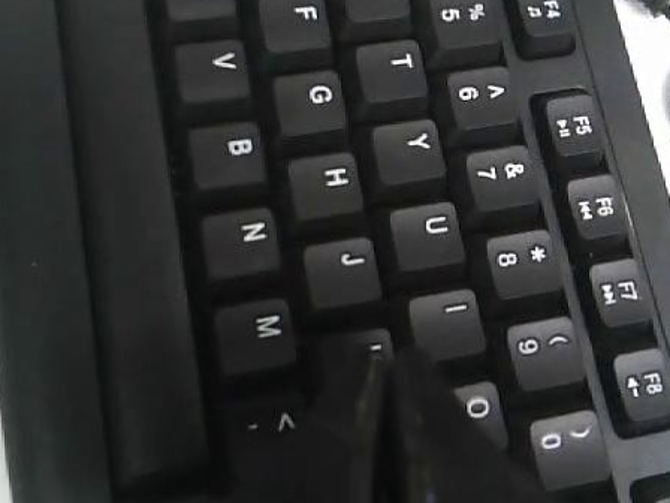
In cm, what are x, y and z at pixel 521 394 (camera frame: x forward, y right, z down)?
(14.6, 3.7, 2.8)

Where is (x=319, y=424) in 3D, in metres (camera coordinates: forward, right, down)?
(0.090, -0.002, 0.021)

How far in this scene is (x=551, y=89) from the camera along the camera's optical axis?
0.536 ft

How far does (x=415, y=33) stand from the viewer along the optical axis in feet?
0.535

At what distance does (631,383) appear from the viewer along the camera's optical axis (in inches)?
5.76

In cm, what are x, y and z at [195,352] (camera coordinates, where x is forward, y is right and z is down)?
(14.4, -2.7, 1.9)

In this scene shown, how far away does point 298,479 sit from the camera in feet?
0.253

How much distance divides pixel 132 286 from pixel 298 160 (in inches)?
1.62

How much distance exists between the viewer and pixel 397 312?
148mm

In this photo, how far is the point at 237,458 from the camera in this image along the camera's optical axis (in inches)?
5.49

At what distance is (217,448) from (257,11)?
0.090 meters

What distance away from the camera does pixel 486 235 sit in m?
0.152

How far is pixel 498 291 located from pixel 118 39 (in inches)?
3.71

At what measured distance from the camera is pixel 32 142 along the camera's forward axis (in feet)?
0.504

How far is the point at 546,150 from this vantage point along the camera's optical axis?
0.158 m

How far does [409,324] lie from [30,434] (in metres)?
0.075

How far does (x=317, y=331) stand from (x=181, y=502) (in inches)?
1.56
